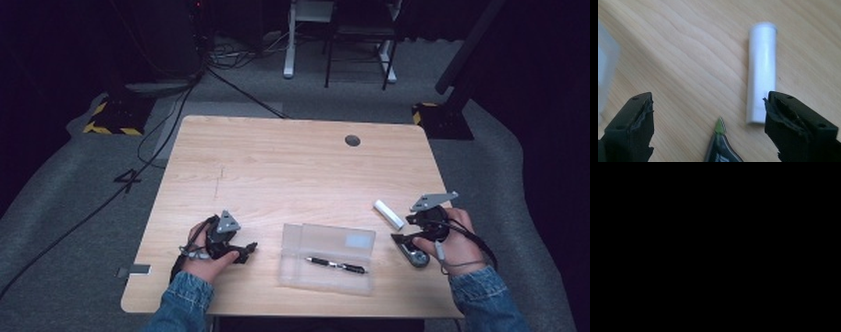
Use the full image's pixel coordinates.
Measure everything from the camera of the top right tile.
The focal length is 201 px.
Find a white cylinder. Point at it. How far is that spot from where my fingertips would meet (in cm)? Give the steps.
Where the fingertips would meet: pixel (708, 102), depth ~ 11.2 cm
White cylinder: pixel (761, 70), depth ~ 16.8 cm
Ahead = object depth - fingertip depth = 16.8 - 11.2 = 5.6 cm
Right of the fingertips ~ 4.9 cm
Down from the fingertips ~ -2.4 cm
Total distance = sqrt(ahead**2 + right**2 + down**2) = sqrt(5.6**2 + 4.9**2 + (-2.4)**2) = 7.8 cm
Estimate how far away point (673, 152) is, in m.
0.17
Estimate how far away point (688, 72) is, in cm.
18.8
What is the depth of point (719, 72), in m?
0.19
